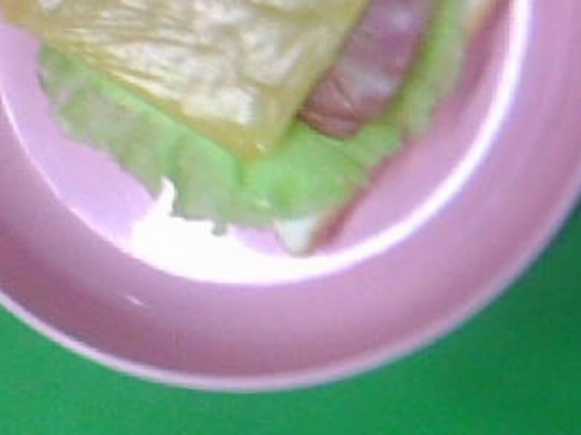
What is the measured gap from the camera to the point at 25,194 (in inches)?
12.70

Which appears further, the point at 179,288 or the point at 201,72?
the point at 179,288

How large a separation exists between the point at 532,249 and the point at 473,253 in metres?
0.022

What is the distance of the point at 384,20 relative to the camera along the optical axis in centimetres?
27.1

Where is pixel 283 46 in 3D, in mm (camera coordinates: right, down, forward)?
(-2, -44, 278)

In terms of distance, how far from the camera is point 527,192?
284 mm

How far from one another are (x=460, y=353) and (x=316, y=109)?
85 mm

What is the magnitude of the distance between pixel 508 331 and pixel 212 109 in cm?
10.4

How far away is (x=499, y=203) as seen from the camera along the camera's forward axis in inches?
11.42

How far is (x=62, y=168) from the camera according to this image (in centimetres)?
32.3

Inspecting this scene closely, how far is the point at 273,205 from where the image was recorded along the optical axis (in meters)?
0.288

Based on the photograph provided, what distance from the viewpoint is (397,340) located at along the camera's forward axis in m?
0.283

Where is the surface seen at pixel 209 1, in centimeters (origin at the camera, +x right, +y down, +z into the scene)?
(-2.1, -5.7, 28.1)

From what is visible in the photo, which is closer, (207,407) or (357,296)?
(357,296)

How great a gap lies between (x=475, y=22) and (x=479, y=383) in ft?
0.339

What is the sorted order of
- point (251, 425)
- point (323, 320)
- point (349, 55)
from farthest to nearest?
point (251, 425) → point (323, 320) → point (349, 55)

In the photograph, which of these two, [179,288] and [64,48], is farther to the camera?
[179,288]

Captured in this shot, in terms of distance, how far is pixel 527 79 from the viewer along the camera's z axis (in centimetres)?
29.0

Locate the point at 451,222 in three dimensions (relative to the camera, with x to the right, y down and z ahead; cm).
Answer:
(4.4, 0.1, 29.8)

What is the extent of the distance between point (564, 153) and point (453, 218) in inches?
1.44

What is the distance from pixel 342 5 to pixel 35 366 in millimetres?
151

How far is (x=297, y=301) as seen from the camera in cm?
30.8

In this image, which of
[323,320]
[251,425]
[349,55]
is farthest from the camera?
[251,425]
